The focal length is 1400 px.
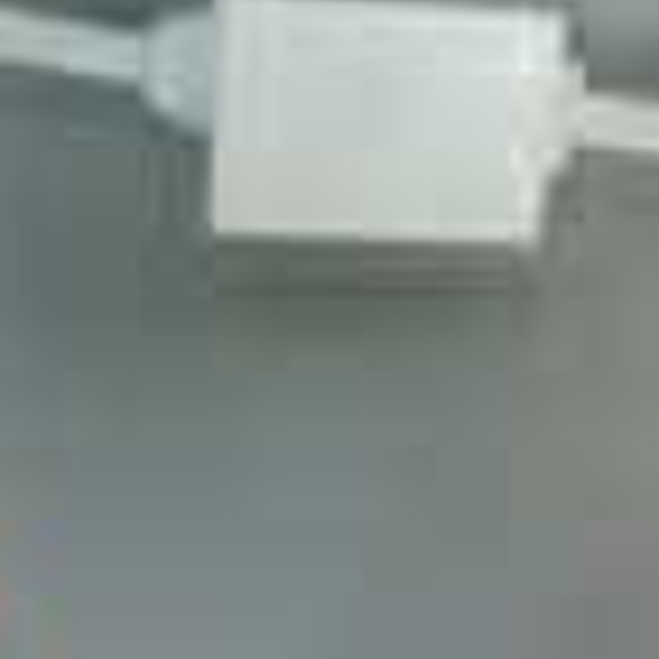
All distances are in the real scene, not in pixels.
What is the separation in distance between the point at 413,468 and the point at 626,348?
39 millimetres

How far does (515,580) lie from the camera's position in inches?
9.13

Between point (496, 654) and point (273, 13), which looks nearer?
point (273, 13)

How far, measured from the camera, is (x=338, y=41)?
174 millimetres

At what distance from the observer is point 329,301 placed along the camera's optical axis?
215 millimetres

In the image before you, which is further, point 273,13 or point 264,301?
point 264,301

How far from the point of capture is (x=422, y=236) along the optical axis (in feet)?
0.597

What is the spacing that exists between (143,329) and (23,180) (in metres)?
0.029

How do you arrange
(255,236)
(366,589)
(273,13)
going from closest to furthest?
(273,13)
(255,236)
(366,589)

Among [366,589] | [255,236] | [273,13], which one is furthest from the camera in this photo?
[366,589]

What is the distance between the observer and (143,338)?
0.220 m

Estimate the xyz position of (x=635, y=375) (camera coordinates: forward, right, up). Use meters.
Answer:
(0.217, 0.048, -0.007)

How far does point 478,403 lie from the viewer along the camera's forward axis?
0.220 meters

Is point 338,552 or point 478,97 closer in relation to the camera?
point 478,97

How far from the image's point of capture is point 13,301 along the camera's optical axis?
8.62 inches

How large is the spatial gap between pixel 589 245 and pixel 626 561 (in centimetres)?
5.5

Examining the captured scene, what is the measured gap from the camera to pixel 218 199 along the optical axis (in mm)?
184

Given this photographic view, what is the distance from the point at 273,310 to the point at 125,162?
0.103ft

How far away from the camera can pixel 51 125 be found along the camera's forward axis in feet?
0.680

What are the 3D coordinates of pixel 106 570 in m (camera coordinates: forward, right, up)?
(0.237, -0.037, -0.041)

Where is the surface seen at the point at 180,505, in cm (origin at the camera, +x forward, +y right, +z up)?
(23.1, -2.4, -2.9)

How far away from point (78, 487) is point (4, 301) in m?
0.034

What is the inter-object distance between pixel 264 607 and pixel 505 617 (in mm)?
41
